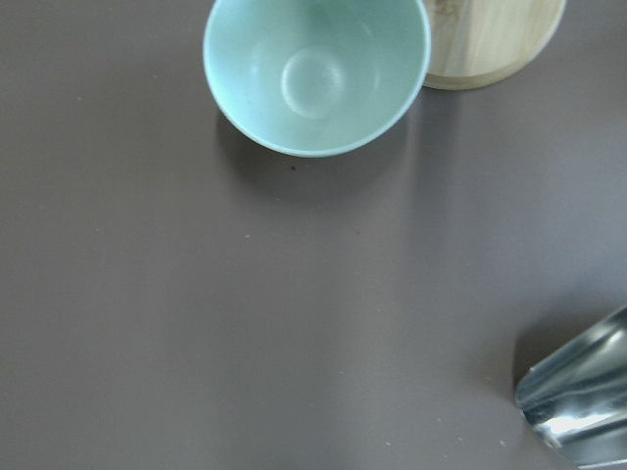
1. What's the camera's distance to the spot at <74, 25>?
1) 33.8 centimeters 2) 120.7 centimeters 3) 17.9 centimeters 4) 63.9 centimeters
1
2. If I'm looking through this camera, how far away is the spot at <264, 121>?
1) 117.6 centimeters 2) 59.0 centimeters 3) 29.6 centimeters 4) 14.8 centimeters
3
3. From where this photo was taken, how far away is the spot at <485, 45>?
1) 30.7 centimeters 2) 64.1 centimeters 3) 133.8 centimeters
1
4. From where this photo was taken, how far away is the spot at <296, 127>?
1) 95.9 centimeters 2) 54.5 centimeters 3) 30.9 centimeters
3
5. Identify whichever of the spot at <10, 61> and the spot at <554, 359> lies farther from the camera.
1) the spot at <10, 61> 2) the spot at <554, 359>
1
